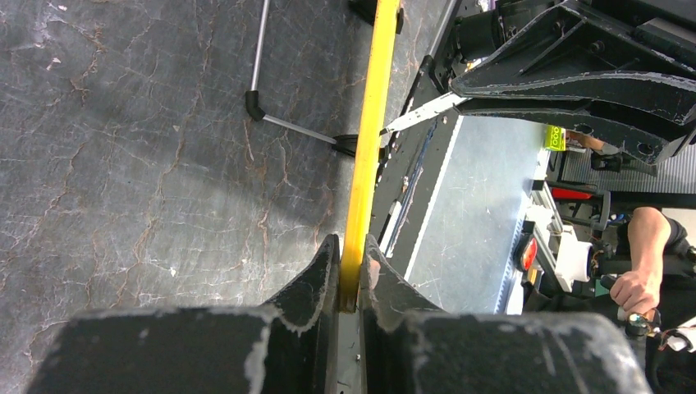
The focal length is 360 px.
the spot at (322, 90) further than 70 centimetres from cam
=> no
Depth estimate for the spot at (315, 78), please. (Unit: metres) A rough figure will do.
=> 0.35 metres or so.
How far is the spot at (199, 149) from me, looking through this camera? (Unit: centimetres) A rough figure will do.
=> It's 27 centimetres away.
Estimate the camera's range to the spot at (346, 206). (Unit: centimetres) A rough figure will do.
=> Roughly 39 centimetres.
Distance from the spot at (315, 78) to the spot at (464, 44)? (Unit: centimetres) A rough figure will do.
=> It's about 28 centimetres.
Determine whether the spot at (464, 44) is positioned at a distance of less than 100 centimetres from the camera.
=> yes
